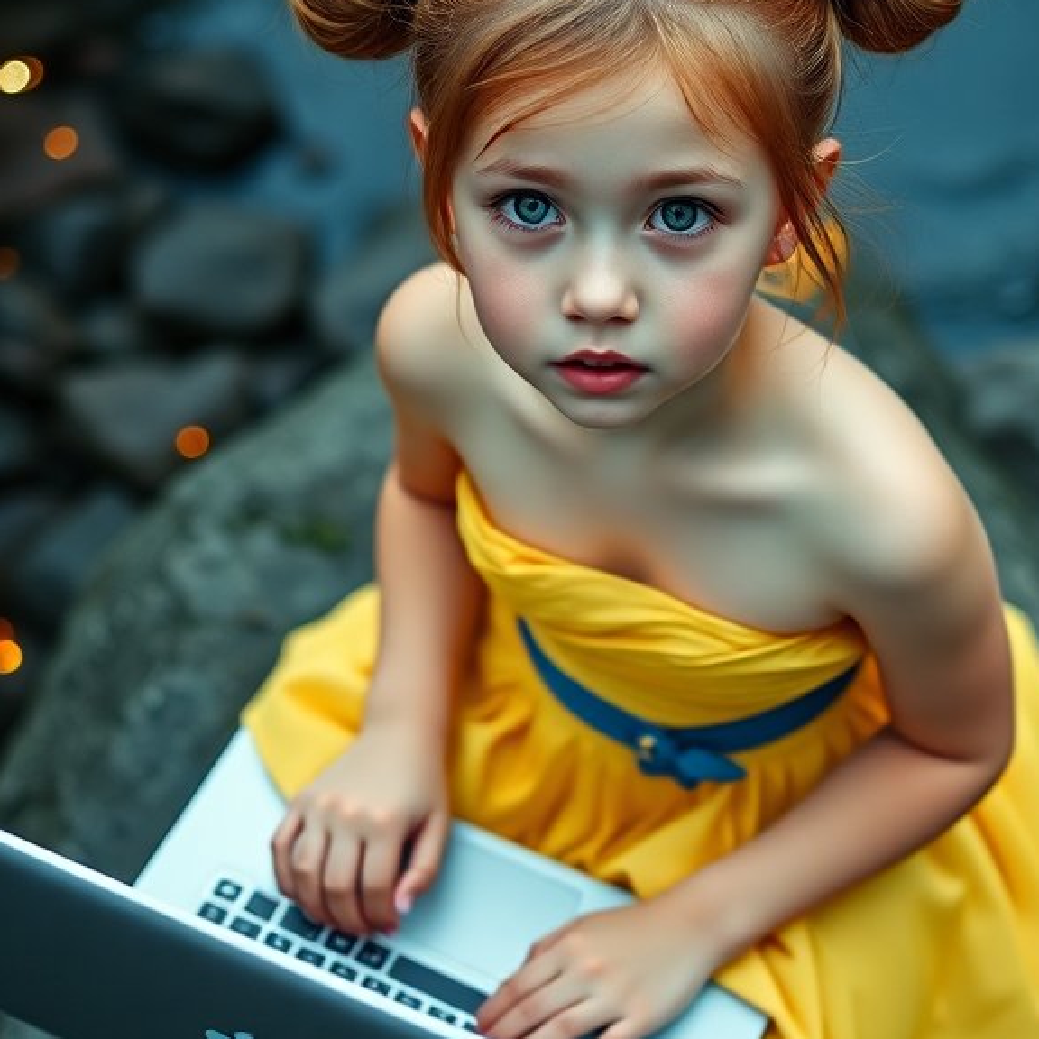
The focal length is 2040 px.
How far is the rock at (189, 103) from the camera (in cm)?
344.9
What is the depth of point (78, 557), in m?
3.03
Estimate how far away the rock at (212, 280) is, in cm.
325.8
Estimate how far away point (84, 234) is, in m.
3.30
